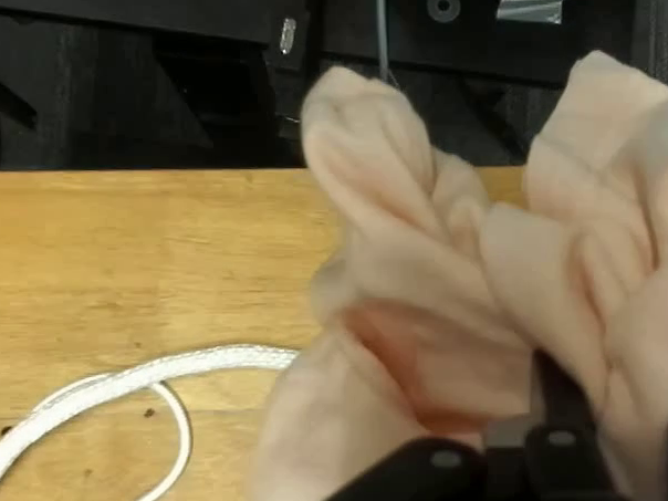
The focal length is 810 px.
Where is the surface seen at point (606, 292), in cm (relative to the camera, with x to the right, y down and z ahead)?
(5.5, 0.8, 15.7)

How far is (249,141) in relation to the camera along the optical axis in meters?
1.046

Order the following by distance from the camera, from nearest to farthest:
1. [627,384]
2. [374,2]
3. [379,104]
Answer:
1. [627,384]
2. [379,104]
3. [374,2]

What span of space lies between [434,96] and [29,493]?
3.514 ft

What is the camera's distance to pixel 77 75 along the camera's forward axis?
1484 mm

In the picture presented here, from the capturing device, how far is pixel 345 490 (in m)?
0.112

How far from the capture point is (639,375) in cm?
14.1

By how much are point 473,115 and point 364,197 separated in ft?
4.164

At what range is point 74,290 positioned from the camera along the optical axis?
0.501m

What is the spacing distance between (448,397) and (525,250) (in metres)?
0.036

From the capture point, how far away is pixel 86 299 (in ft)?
1.640

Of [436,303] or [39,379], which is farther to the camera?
[39,379]

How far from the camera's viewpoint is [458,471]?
115mm

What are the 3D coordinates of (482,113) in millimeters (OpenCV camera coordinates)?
(258, -237, 1391)

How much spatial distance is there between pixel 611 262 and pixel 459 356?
0.038m

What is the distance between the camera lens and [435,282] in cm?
17.2

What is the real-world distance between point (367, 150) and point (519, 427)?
7.4cm

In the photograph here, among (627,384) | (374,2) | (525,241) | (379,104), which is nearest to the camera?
(627,384)

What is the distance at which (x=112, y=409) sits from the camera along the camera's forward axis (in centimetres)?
49.2

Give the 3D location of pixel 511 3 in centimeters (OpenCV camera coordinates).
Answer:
(10.5, -14.5, 47.6)

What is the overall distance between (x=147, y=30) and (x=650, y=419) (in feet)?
1.379

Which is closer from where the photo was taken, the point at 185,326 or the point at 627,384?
the point at 627,384

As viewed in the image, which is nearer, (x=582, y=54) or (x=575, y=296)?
(x=575, y=296)
